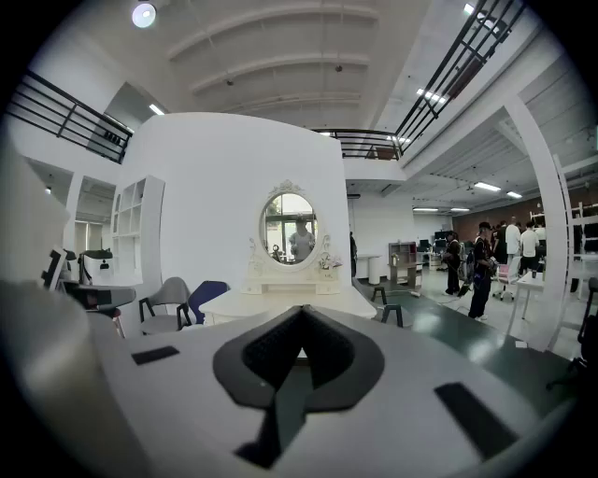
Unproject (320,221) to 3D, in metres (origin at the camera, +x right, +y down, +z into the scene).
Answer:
(0.146, -0.120, 1.051)

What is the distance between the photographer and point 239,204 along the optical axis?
3.626 feet

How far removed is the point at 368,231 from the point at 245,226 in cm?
354.6

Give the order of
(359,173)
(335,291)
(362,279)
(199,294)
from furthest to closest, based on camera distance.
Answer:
1. (362,279)
2. (359,173)
3. (199,294)
4. (335,291)

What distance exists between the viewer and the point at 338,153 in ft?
3.691

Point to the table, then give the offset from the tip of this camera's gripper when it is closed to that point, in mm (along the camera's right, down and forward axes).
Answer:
(272, 300), offset (-179, 347, 748)

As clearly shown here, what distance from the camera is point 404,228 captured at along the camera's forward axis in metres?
3.709

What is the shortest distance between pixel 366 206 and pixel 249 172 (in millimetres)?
3571

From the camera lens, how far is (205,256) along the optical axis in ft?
3.687

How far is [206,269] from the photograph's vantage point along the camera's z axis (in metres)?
1.126

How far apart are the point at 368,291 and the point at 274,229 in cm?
114.6

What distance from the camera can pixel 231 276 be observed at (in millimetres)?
1106

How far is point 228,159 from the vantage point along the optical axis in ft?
3.705

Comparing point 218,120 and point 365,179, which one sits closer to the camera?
point 218,120

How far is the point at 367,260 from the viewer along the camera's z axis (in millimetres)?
3653

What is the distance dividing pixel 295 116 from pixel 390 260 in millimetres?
5321

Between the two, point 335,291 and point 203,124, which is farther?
point 203,124

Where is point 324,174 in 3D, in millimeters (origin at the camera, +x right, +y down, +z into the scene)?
(191, -524, 1101)
